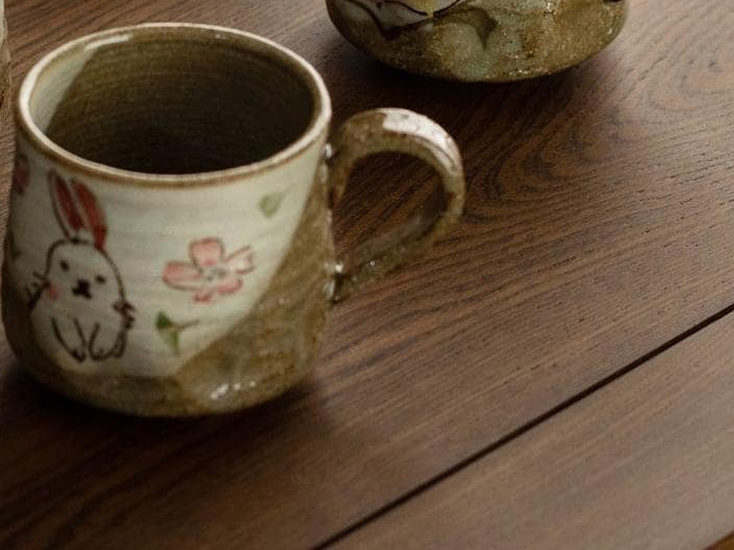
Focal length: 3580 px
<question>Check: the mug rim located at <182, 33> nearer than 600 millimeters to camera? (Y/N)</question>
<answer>N.</answer>
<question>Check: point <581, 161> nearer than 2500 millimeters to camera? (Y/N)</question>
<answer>Y.</answer>
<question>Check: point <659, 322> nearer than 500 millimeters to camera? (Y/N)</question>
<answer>N.</answer>
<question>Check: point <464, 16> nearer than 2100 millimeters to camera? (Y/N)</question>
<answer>Y.</answer>
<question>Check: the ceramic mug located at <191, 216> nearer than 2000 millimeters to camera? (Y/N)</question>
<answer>Y.</answer>
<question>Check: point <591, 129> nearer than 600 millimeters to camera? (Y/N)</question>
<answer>N.</answer>
